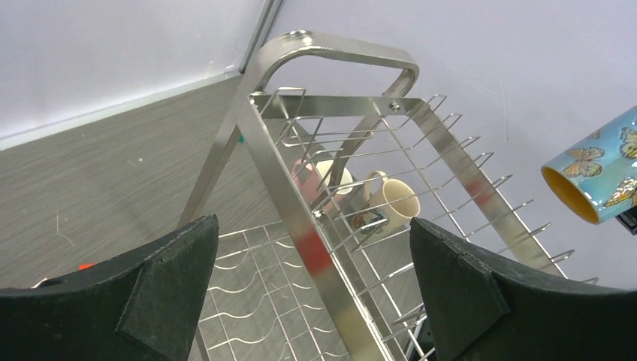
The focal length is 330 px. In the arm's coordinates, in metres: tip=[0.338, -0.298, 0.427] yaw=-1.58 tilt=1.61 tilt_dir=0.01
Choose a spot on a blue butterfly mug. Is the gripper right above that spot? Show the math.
Blue butterfly mug: at (589, 174)
Spot straight below the gripper: below the image
Error right in the image ≈ 0.306 m
Error up in the image ≈ 0.141 m
Image right, in the arm's axes = (cos(yaw), sin(yaw)) = (cos(-1.58), sin(-1.58)) = (-0.009, -1.000)
Image up, in the arm's axes = (-sin(yaw), cos(yaw)) = (1.000, -0.009)
Move = error right × image right + error up × image up = 0.306 × (-0.009, -1.000) + 0.141 × (1.000, -0.009) = (0.138, -0.307) m
New position = tip + move = (0.338, -0.298) + (0.138, -0.307) = (0.476, -0.605) m
Length of the move = √(0.138² + (-0.307)²) = 0.337 m
Lined up (within 0.02 m)? 0.337 ≥ 0.02, so no
